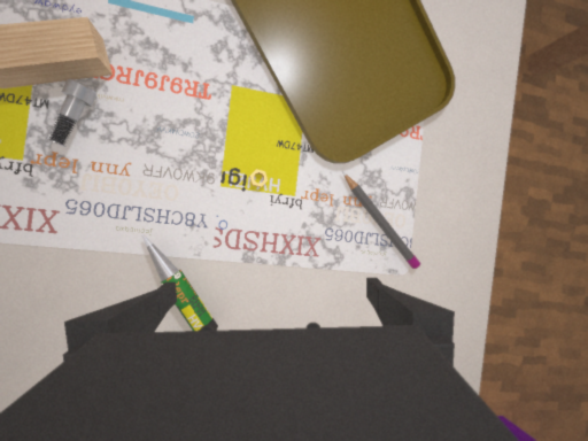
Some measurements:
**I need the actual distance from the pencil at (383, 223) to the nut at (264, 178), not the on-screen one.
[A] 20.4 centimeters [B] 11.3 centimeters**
B

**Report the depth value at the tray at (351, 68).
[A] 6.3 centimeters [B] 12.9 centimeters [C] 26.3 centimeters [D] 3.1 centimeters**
C

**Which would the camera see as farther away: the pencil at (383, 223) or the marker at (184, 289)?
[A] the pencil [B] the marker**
A

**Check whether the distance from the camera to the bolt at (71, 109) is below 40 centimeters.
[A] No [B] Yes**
B

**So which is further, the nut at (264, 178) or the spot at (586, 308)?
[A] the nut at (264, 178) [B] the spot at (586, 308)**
B

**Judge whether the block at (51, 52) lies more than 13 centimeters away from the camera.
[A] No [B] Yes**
B

